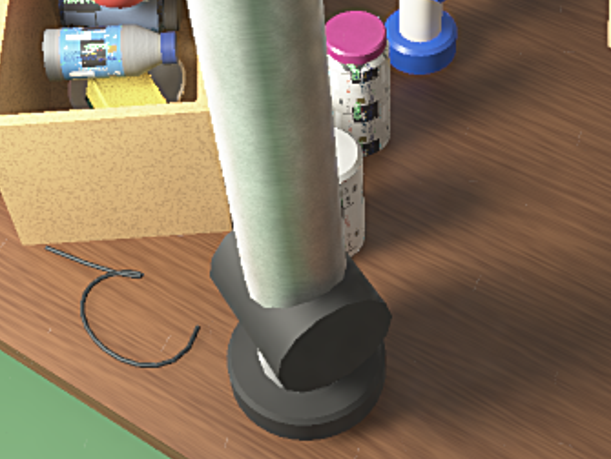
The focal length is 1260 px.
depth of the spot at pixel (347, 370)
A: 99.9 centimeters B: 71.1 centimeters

A

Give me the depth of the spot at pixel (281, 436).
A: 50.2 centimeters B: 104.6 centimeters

B

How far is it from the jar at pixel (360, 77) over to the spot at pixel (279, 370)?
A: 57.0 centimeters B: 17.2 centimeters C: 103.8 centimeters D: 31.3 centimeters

D

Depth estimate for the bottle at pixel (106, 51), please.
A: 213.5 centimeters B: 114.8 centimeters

B

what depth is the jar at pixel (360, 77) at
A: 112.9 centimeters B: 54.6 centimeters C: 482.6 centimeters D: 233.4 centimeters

A

